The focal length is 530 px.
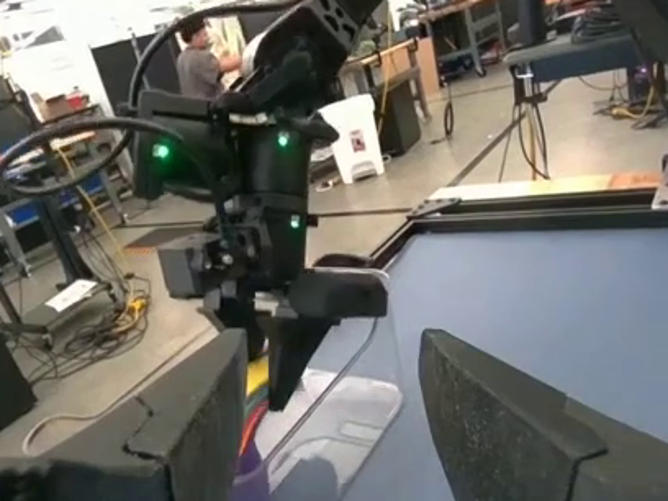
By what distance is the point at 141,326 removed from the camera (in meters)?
2.915

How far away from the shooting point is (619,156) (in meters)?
3.192

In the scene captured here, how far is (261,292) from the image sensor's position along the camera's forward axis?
369 mm

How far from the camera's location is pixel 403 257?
694mm

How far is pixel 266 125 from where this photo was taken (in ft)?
1.216

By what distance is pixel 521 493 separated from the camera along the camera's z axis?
0.071 metres

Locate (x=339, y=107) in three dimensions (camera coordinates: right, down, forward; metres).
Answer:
(0.034, -1.167, 4.368)

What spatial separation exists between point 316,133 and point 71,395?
8.189ft

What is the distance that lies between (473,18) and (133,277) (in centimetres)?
434.1

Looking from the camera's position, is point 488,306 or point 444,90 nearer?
point 488,306

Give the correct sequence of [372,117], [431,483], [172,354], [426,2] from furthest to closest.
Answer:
[426,2] → [372,117] → [172,354] → [431,483]

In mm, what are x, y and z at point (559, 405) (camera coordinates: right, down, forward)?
(30, 21, 74)

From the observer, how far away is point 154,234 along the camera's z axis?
14.921 ft

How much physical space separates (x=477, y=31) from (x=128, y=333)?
473.0cm

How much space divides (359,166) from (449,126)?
1.124m

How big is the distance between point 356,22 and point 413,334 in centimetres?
28.9

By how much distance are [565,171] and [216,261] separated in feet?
10.590

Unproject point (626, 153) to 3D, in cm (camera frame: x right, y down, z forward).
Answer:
(167.3, -56.1, 321.3)

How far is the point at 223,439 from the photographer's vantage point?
0.081m

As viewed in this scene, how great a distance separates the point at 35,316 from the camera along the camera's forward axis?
3127 millimetres

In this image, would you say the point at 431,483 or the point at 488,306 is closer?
the point at 431,483

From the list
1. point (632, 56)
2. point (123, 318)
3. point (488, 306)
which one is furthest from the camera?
point (123, 318)

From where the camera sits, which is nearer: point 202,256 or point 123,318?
point 202,256
